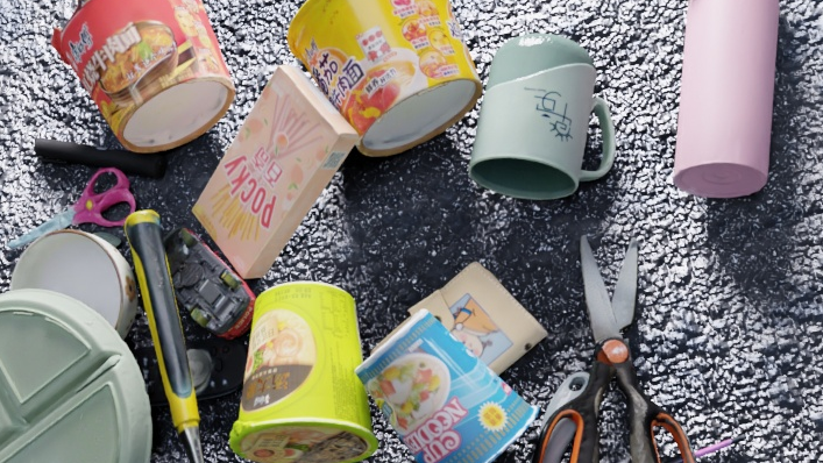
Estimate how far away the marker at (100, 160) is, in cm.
96.9
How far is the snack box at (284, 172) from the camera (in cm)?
86.7
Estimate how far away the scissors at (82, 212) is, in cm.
96.6
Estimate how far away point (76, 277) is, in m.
0.876
